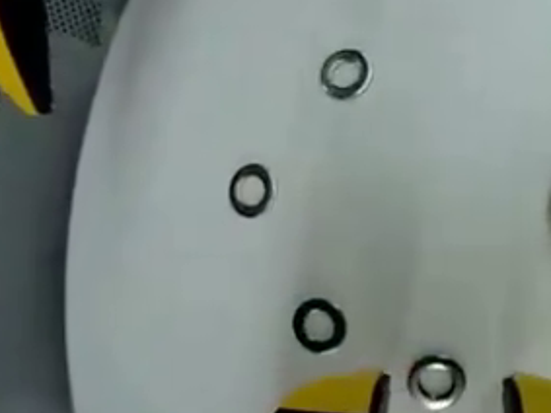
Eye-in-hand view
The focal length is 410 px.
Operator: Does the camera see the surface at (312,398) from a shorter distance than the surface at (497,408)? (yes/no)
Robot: yes
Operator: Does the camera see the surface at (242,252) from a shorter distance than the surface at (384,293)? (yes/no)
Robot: no
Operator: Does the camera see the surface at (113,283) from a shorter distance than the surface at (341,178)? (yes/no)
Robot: no
